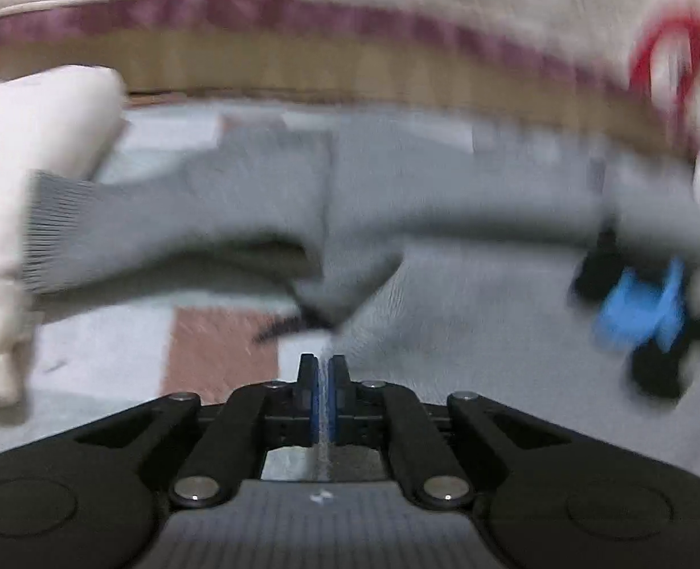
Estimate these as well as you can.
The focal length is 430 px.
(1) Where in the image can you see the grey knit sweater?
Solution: (474, 233)
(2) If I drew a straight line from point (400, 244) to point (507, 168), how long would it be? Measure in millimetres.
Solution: About 135 mm.
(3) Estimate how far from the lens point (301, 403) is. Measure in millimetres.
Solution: About 107 mm.
